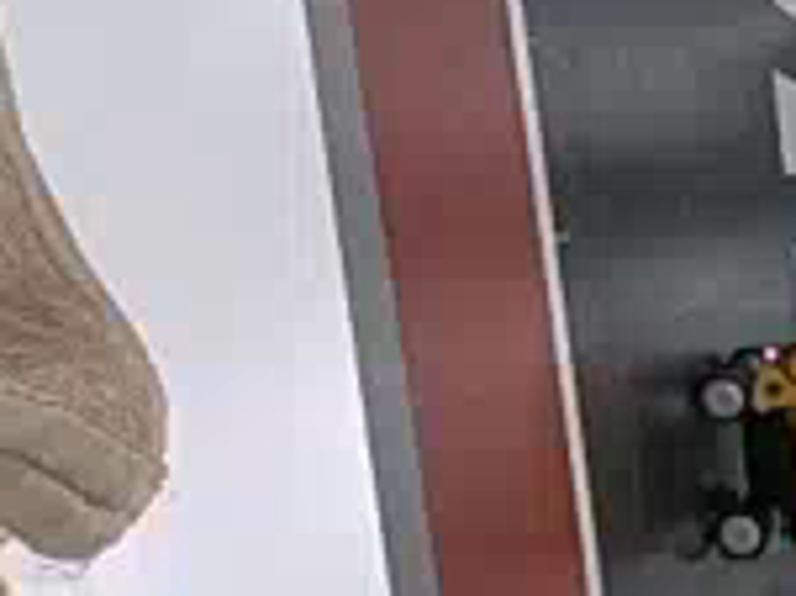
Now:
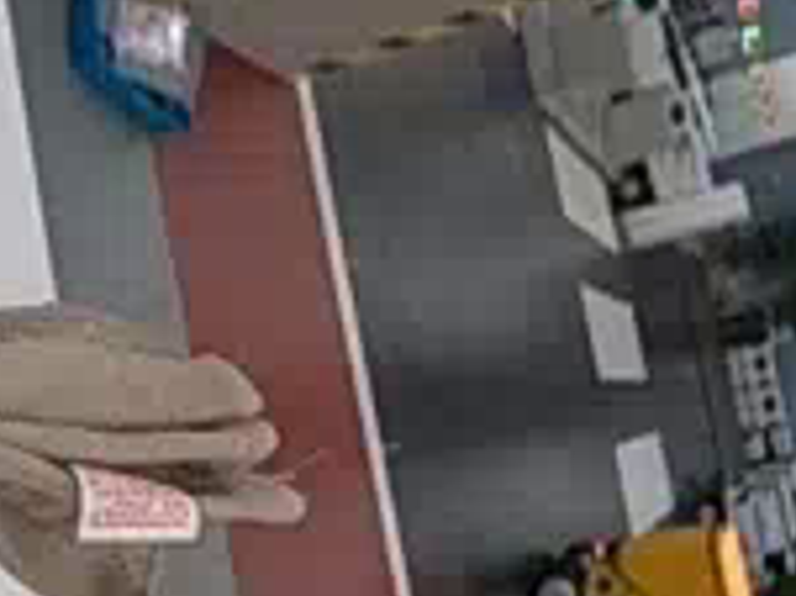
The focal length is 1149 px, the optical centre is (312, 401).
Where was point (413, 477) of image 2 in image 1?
[582, 268]
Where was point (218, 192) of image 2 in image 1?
out of view
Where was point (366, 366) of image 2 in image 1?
[543, 155]
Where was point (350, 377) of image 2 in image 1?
[527, 166]
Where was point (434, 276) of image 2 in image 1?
[619, 58]
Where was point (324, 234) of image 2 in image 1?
[506, 9]
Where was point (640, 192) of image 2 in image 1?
out of view
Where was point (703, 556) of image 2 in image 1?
out of view
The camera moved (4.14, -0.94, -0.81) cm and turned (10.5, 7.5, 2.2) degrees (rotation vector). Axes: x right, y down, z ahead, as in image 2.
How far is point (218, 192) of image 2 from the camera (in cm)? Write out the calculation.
Match in image 1: out of view, so can't triangulate
Estimated depth ≈ 261.1 cm
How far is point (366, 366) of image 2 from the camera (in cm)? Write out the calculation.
Match in image 1: (543, 155)
Lens distortion: small
Without the rotation = (543, 155) rotated by (-10.5, -7.5, -2.2) degrees = (381, 366)
Disparity in x = 381 − 366 = 15 px
Pixels from centre = 381 − 312 = 69 px
Depth = (focal length × move right − pixels from centre × move ahead) ÷ disparity = (1149 × 4.14 − 69 × (-0.81)) ÷ 15 = (4756.86 − (-55.89)) ÷ 15 = 4812.75 ÷ 15 = 320.9 cm
